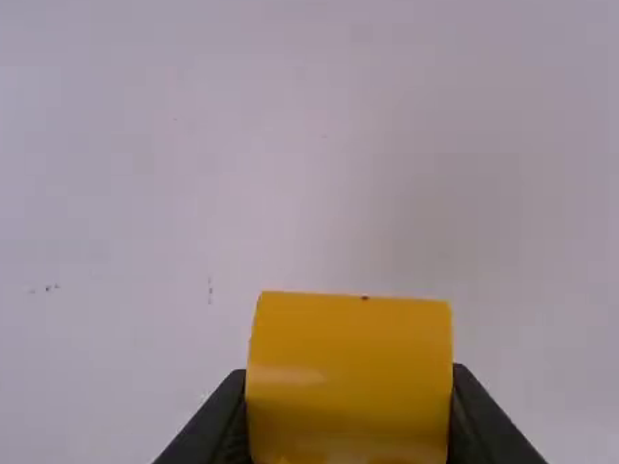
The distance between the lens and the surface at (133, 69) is 0.21 m.
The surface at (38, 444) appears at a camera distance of 0.23 m.
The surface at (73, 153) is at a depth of 0.21 m.
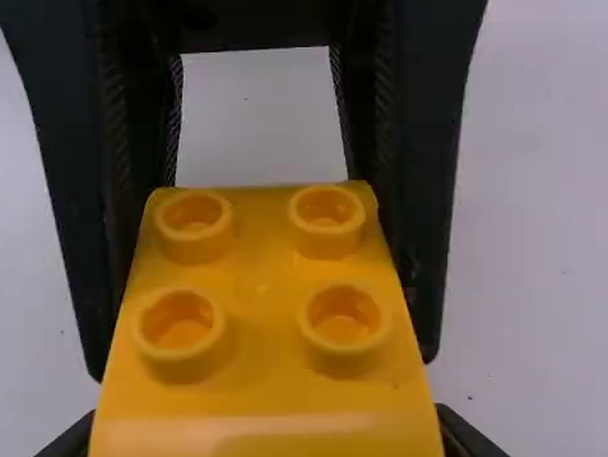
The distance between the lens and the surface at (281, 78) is 0.22 m.
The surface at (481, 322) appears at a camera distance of 0.13 m.
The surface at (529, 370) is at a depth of 0.12 m.
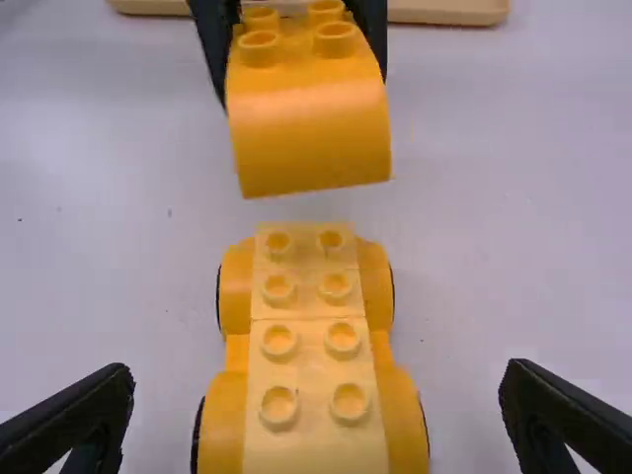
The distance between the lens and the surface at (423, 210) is 0.19 m.
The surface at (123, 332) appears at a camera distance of 0.14 m.
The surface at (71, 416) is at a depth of 0.07 m.
